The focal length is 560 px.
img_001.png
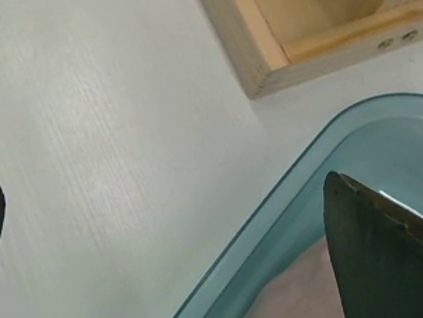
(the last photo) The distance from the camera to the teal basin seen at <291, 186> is 342 mm.
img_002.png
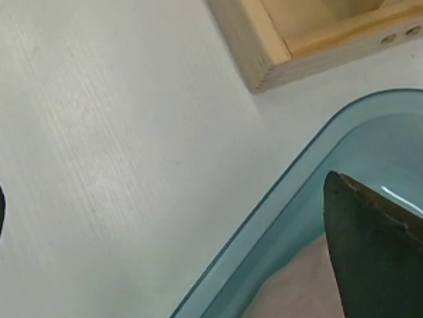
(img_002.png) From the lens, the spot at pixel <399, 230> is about 105 mm away.
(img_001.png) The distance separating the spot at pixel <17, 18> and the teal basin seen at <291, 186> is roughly 238 mm.
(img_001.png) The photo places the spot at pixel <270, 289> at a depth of 361 mm.
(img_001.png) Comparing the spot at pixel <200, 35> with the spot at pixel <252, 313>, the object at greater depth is the spot at pixel <200, 35>.
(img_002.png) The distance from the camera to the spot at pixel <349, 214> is 130 mm.
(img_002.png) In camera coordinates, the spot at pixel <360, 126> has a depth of 353 mm.
